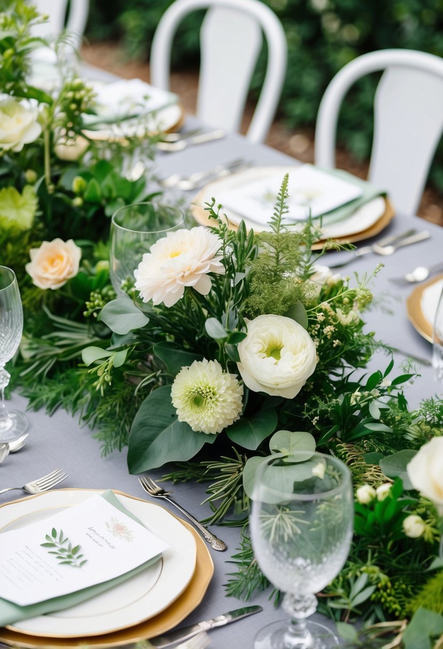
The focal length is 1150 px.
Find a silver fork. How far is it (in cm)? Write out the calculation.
Location: (165, 495)
Endpoints: (140, 475), (224, 547)
Apparent size = √((224 - 140)² + (547 - 475)²) = 111 px
Real size ≈ 13.4 cm
Distance = focal length · real size / apparent size = 1150 · 13.4 / 111 = 138.8 cm
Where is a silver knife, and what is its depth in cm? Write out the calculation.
Location: (202, 627)
Endpoints: (152, 643), (259, 606)
Apparent size = √((259 - 152)² + (643 - 606)²) = 113 px
Real size ≈ 12.2 cm
Distance = focal length · real size / apparent size = 1150 · 12.2 / 113 = 124.2 cm
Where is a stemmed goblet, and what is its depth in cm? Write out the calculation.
Location: (138, 238)
Endpoints: (111, 283), (160, 203)
Apparent size = √((160 - 111)² + (283 - 203)²) = 94 px
Real size ≈ 12.7 cm
Distance = focal length · real size / apparent size = 1150 · 12.7 / 94 = 155.4 cm
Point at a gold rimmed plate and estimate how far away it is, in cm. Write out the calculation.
Location: (336, 231)
Endpoints: (198, 192), (387, 224)
Apparent size = √((387 - 198)² + (224 - 192)²) = 192 px
Real size ≈ 31.9 cm
Distance = focal length · real size / apparent size = 1150 · 31.9 / 192 = 191.1 cm
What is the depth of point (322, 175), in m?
2.029
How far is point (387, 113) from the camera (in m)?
2.339
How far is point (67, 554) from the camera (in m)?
1.286
